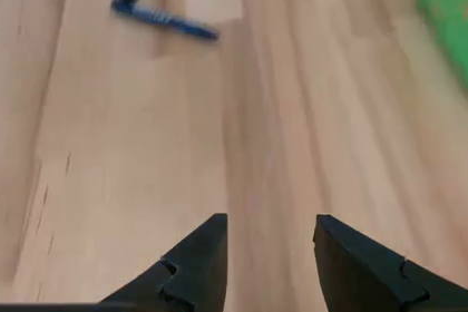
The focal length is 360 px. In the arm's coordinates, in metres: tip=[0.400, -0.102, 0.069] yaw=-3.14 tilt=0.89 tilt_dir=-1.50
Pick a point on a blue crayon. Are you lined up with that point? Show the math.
Blue crayon: at (146, 15)
Spot straight below the gripper: (275, 282)
Offset right in the picture: about -0.086 m
Offset up in the picture: about 0.187 m
Picture right, in the arm's axes = (cos(yaw), sin(yaw)) = (cos(-3.14), sin(-3.14)) = (-1.000, -0.002)
Picture up, in the arm's axes = (-sin(yaw), cos(yaw)) = (0.002, -1.000)
Move = offset right * picture right + offset up * picture up = -0.086 * (-1.000, -0.002) + 0.187 * (0.002, -1.000) = (0.086, -0.187) m
New position = tip + move = (0.400, -0.102) + (0.086, -0.187) = (0.486, -0.289) m
Length of the move = sqrt(0.086^2 + (-0.187)^2) = 0.206 m
Lined up (within 0.02 m)? 0.206 >= 0.02, so no
